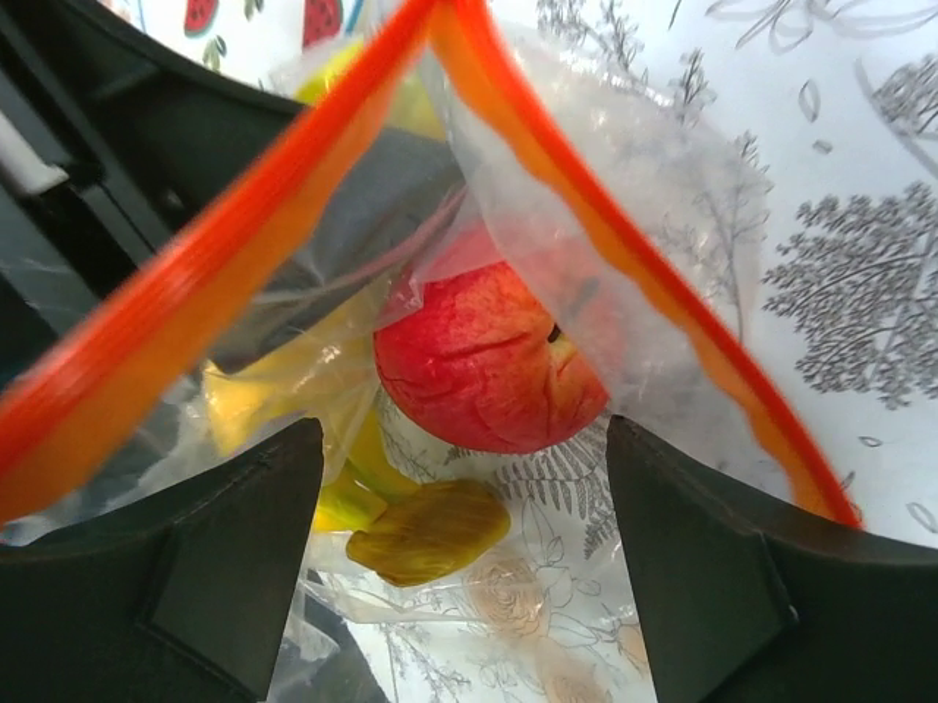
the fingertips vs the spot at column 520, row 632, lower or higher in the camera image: higher
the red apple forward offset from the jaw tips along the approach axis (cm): 0.9
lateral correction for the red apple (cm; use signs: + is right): 0.4
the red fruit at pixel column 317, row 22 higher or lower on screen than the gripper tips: higher
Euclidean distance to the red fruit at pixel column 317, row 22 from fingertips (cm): 18.7
